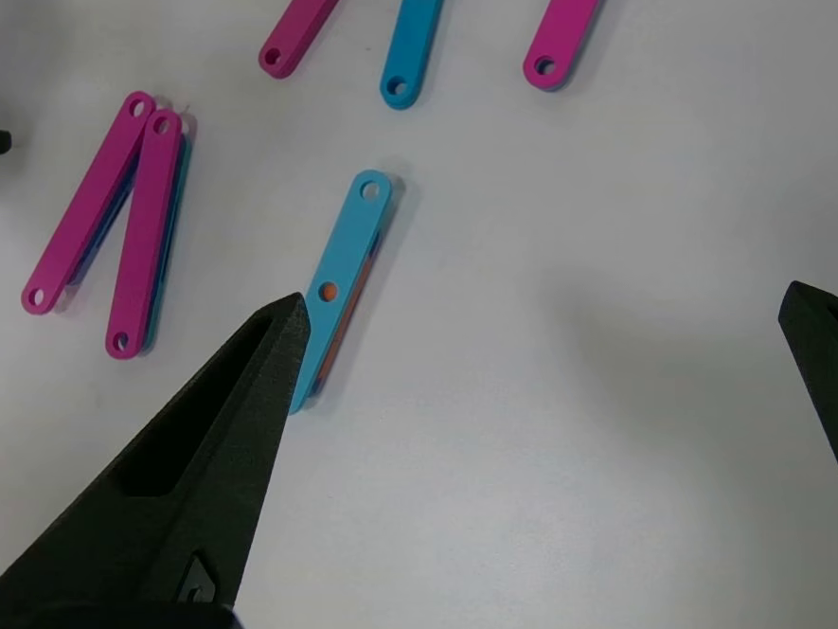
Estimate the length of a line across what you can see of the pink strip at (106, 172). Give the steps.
Physical size ≈ 12.9 cm
Edge pixels: (32, 312), (148, 95)
Size in pixels = √((148 - 32)² + (312 - 95)²) = 246 px
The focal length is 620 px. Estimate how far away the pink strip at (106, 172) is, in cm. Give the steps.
Depth = focal length · physical size / size in pixels = 620 · 12.9 / 246 = 32.5 cm
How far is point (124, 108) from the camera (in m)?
0.320
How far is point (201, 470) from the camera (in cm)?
7.8
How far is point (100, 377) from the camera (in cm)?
31.7
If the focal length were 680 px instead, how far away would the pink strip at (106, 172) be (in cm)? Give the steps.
Depth = focal length · physical size / size in pixels = 680 · 12.9 / 246 = 35.7 cm
